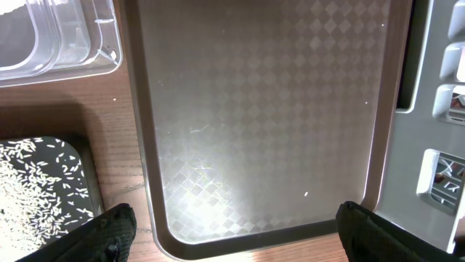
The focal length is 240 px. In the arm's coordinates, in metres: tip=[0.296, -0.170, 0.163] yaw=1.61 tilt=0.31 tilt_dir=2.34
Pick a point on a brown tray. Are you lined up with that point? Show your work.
Brown tray: pixel (262, 76)
Spot straight below the gripper: (196, 124)
Error right in the image ~ 0.073 m
Error up in the image ~ 0.051 m
Image right, in the arm's axes = (cos(yaw), sin(yaw)) = (cos(1.61), sin(1.61)) = (-0.039, 0.999)
Image up, in the arm's axes = (-sin(yaw), cos(yaw)) = (-0.999, -0.039)
Move = error right * image right + error up * image up = 0.073 * (-0.039, 0.999) + 0.051 * (-0.999, -0.039) = (-0.054, 0.071) m
New position = tip + move = (0.296, -0.170) + (-0.054, 0.071) = (0.242, -0.099) m
Length of the move = sqrt((-0.054)**2 + 0.071**2) = 0.089 m
Lined up (within 0.02 m)? 0.089 >= 0.02, so no
